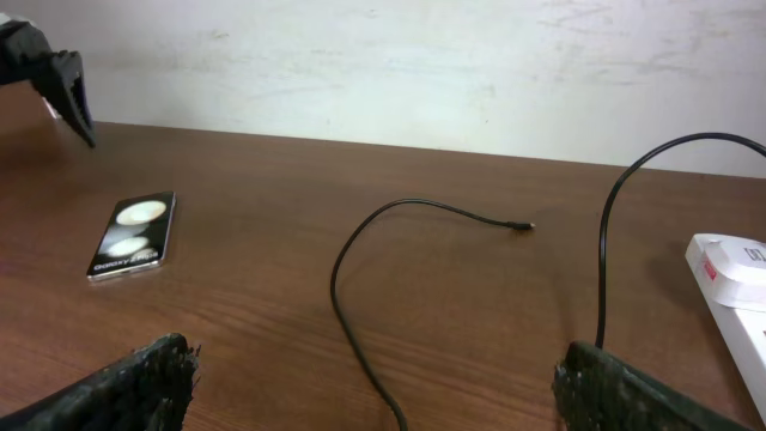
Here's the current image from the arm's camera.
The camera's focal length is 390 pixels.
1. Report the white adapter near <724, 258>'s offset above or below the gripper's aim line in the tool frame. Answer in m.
down by 0.075 m
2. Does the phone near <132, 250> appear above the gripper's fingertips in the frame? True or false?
true
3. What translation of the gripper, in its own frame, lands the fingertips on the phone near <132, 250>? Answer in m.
left by 0.267 m, then down by 0.136 m, then forward by 0.286 m
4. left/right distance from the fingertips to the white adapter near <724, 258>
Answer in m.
right by 0.253 m
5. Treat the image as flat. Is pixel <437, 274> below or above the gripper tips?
above
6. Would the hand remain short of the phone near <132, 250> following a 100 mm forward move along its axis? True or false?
true
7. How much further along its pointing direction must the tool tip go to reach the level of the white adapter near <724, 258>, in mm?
175 mm
